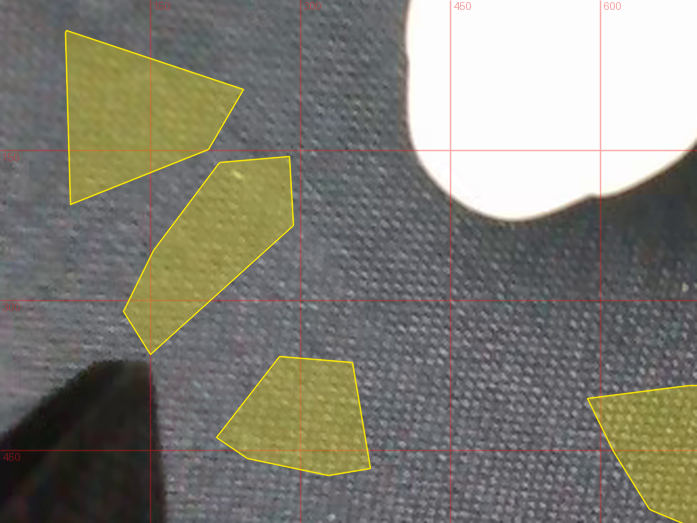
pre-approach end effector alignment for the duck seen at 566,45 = 0.2 inches to the right / 1.0 inches up
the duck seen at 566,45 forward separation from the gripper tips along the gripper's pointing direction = 1.9 inches
